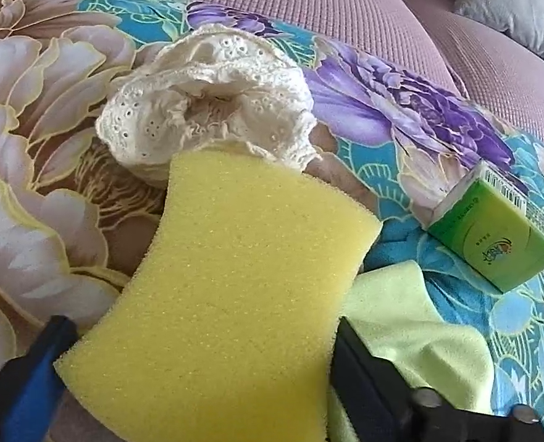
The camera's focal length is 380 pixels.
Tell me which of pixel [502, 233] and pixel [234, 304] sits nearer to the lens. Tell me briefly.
The closer one is pixel [234, 304].
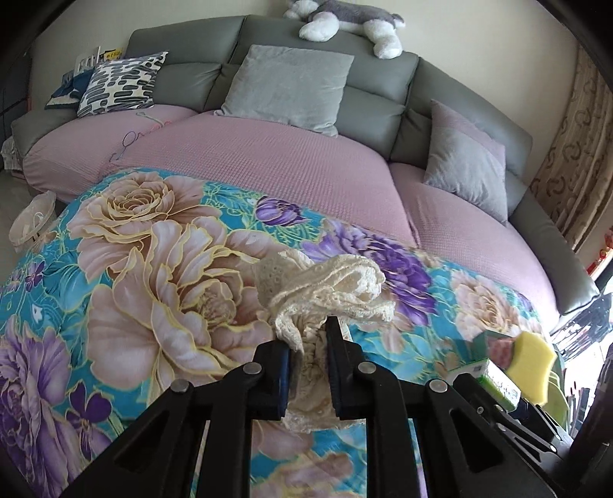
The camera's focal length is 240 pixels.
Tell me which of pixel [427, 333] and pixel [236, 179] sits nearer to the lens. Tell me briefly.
The closer one is pixel [427, 333].
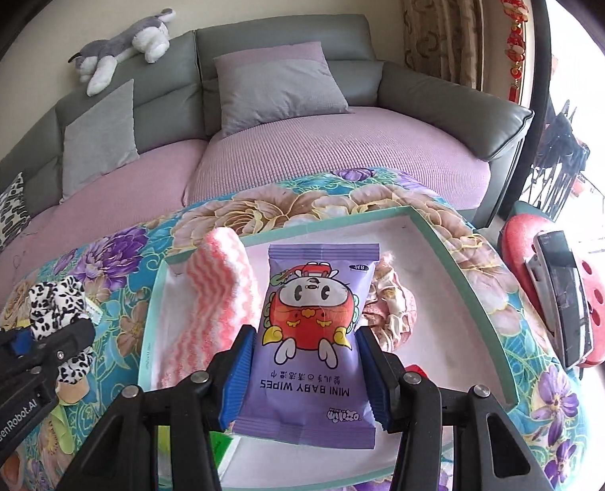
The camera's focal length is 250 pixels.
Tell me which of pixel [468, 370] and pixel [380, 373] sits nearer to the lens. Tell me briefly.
The closer one is pixel [380, 373].
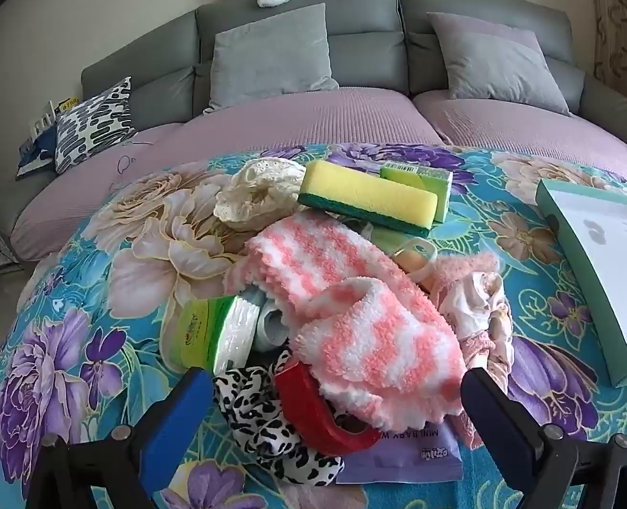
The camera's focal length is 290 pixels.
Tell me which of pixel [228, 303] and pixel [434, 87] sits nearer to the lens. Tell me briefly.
The closer one is pixel [228, 303].
